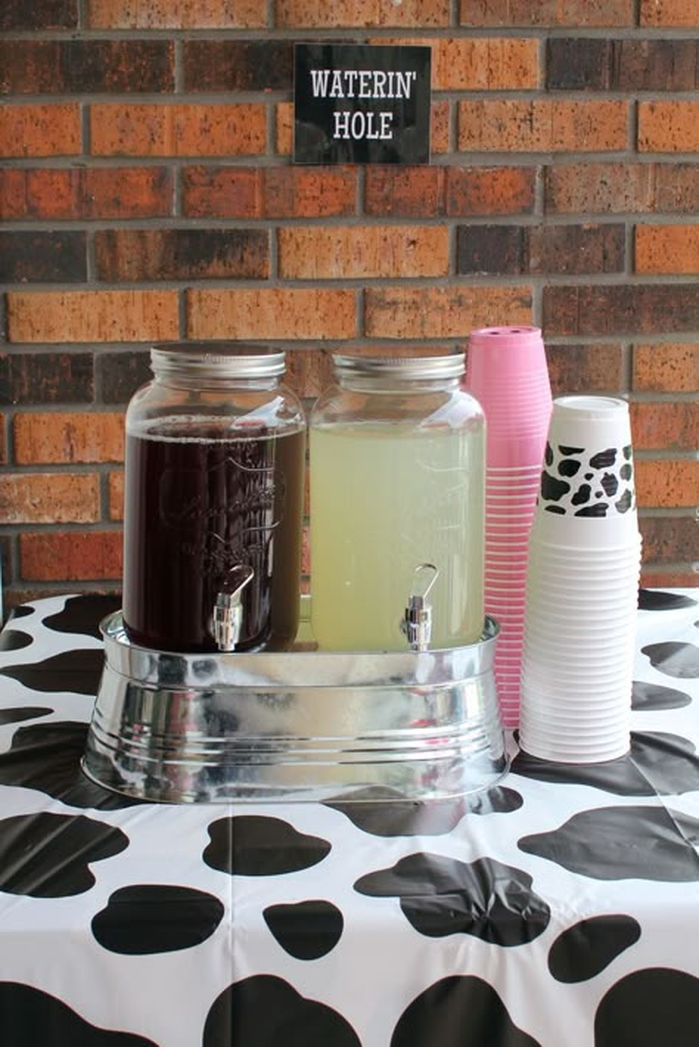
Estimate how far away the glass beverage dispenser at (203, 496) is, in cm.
109.2
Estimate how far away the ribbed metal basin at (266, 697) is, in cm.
106.6
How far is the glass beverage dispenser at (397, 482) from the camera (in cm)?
110.9
